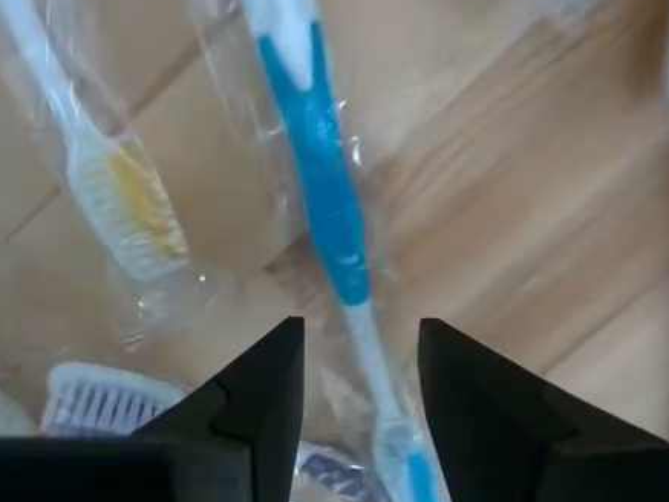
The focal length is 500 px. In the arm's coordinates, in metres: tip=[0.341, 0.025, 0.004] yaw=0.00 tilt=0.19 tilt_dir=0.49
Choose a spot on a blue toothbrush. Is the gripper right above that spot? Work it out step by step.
Blue toothbrush: at (326, 219)
Where the gripper would land: (351, 314)
Offset right in the image ≈ -0.007 m
Offset up in the image ≈ 0.024 m
Image right, in the arm's axes = (cos(yaw), sin(yaw)) = (cos(0.00), sin(0.00)) = (1.000, 0.000)
Image up, in the arm's axes = (-sin(yaw), cos(yaw)) = (0.000, 1.000)
Move = offset right * image right + offset up * image up = -0.007 * (1.000, 0.000) + 0.024 * (0.000, 1.000) = (-0.007, 0.024) m
Goal = tip + move = (0.341, 0.025) + (-0.007, 0.024) = (0.334, 0.049) m
Length of the move = sqrt((-0.007)^2 + 0.024^2) = 0.025 m
Lined up (within 0.02 m)? 0.025 >= 0.02, so no
